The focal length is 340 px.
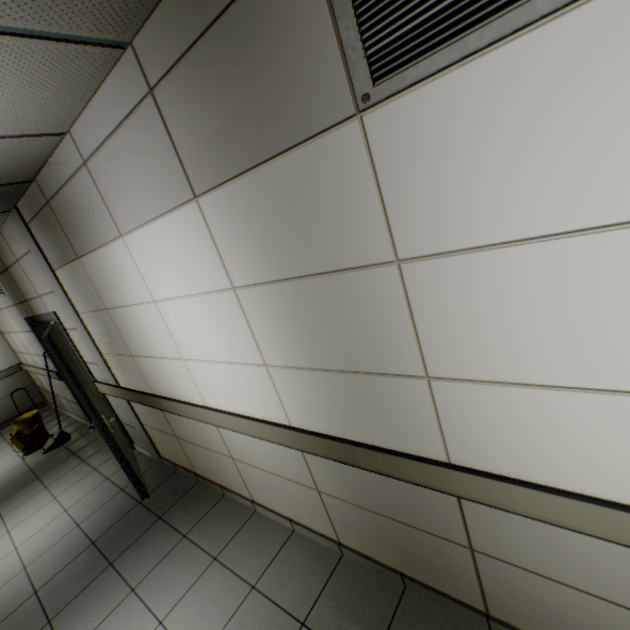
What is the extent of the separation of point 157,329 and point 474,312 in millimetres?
2422

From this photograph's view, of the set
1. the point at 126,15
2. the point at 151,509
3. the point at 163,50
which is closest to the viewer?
the point at 126,15

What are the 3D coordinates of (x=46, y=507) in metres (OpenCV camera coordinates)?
(-3.37, 2.42, 4.34)

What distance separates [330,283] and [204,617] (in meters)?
2.61

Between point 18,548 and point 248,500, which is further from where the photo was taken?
point 18,548

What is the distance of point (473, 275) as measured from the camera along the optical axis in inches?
43.3

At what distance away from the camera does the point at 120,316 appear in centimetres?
309

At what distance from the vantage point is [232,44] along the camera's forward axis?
1252mm

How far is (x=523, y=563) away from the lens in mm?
1518

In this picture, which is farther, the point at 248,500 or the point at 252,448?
the point at 248,500

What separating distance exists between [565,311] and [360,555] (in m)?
2.20

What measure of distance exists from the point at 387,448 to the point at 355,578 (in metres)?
1.28

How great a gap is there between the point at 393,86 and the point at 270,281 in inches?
38.6

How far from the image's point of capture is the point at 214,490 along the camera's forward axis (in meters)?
3.60

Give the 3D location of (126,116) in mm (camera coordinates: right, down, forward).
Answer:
(-988, -1041, 1803)

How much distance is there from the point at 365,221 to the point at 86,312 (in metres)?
3.52

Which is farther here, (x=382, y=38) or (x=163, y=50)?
(x=163, y=50)

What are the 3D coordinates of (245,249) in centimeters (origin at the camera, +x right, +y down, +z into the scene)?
(-34, -32, 170)

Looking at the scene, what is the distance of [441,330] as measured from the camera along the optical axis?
4.12ft

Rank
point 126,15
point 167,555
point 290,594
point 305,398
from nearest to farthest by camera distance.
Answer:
point 126,15
point 305,398
point 290,594
point 167,555

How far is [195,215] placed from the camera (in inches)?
71.8

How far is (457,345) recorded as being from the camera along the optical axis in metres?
1.24

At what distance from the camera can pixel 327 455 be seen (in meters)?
1.99
